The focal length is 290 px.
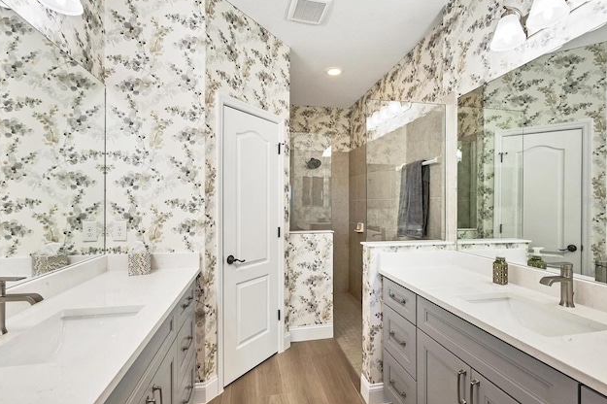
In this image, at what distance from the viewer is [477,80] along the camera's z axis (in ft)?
5.93

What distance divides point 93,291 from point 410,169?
216 centimetres

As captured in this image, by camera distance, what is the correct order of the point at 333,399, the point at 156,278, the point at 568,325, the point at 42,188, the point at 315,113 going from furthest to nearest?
the point at 315,113
the point at 333,399
the point at 156,278
the point at 42,188
the point at 568,325

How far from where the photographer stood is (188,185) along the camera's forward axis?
1929 millimetres

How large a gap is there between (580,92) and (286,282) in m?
2.37

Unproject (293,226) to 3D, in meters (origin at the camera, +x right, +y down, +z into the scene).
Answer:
(-0.10, 0.25, 2.91)

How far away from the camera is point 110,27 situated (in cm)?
185

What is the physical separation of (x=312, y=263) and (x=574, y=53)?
7.75 ft

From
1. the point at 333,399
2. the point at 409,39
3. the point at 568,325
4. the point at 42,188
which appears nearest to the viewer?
the point at 568,325

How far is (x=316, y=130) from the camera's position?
444cm

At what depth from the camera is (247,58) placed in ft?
7.55

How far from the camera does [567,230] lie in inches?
50.6

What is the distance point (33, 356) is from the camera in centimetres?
94

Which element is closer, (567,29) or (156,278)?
(567,29)

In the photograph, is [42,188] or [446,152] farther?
[446,152]

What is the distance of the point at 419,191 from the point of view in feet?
7.32

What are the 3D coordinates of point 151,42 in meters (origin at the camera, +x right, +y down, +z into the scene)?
(-1.00, -1.05, 1.89)

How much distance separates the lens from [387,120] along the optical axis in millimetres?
2315

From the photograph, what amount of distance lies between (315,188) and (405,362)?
1.82m

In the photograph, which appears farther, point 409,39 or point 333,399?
point 409,39

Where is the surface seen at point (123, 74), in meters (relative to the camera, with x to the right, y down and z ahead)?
(-1.17, -0.83, 1.87)

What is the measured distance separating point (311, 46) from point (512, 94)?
5.79 ft

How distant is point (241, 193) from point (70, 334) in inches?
52.7
